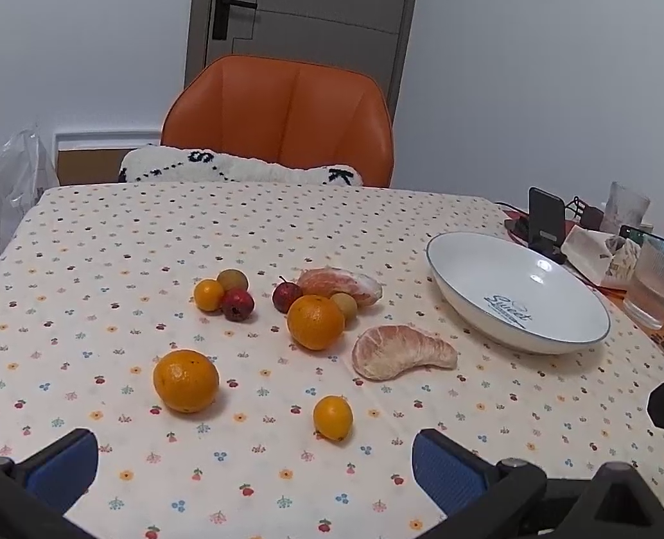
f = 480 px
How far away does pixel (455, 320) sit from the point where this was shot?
About 435 millimeters.

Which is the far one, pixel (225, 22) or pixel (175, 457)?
Pixel (225, 22).

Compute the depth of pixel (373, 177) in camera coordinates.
About 913 millimeters.

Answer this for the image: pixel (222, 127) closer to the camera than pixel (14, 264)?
No.

